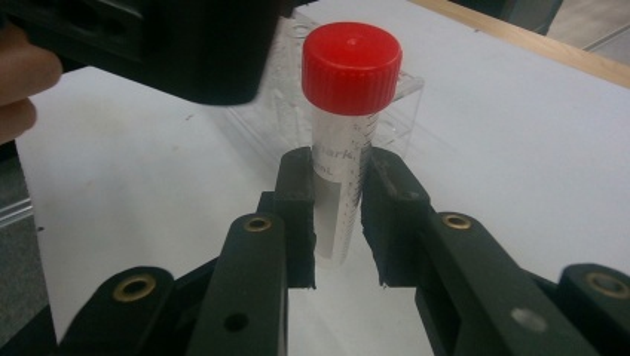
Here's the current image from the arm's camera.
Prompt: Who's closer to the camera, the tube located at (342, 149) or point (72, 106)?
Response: the tube located at (342, 149)

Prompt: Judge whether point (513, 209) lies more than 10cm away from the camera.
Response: yep

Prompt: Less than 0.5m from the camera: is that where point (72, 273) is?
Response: yep

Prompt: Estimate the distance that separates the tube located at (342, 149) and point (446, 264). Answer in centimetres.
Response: 3.1cm

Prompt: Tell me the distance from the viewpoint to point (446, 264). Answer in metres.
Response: 0.062m

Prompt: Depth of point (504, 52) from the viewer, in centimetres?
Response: 36.9cm

